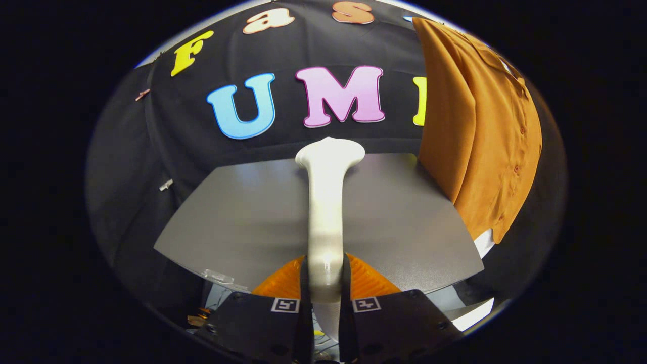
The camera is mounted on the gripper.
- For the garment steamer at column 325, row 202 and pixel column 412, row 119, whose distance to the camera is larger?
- pixel column 412, row 119
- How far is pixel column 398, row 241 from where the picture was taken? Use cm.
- 18.1 cm
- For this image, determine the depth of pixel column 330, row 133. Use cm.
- 68.8 cm
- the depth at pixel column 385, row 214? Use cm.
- 22.1 cm
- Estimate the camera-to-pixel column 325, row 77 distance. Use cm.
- 52.0 cm
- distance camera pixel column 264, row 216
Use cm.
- 23.6 cm
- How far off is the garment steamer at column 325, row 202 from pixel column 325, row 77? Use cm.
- 63.0 cm
